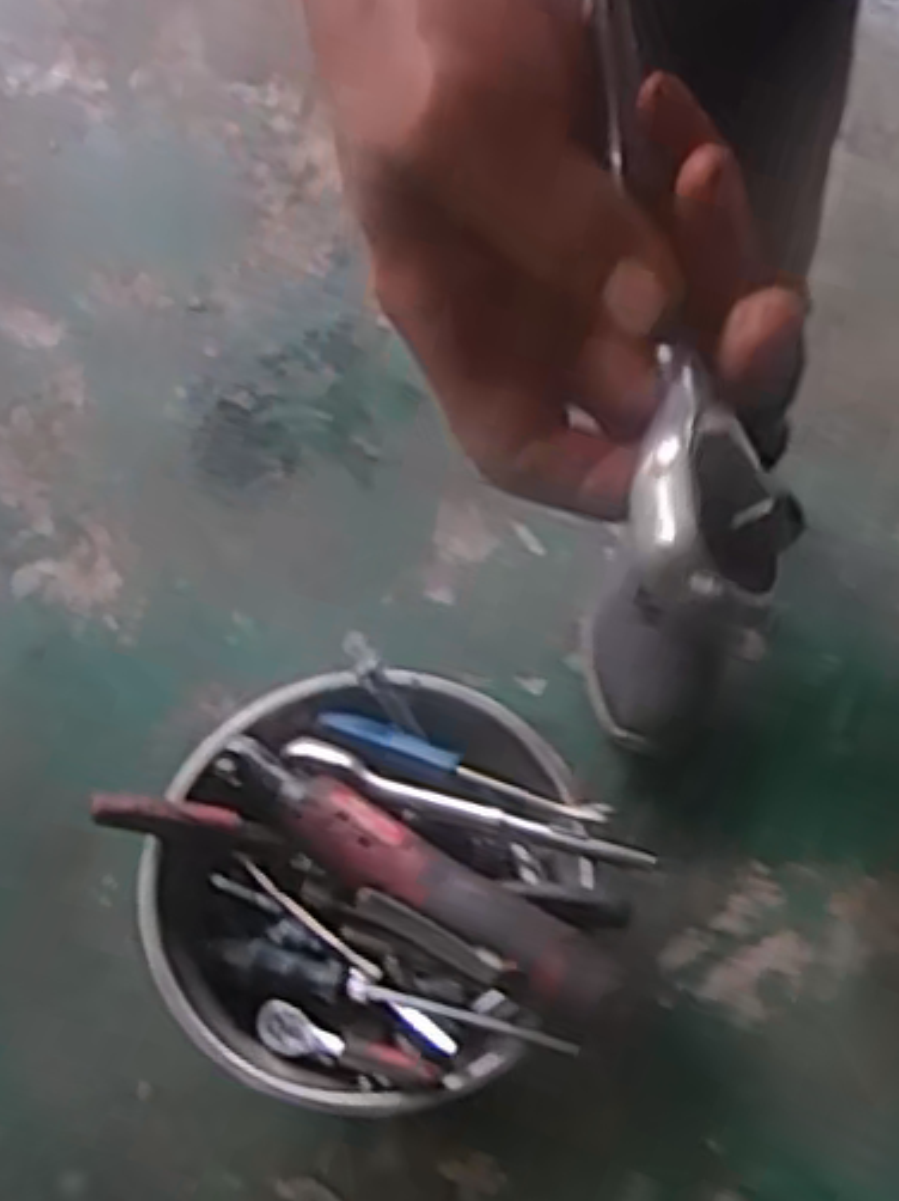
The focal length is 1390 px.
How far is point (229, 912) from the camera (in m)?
0.80
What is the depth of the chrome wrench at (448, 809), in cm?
86.5
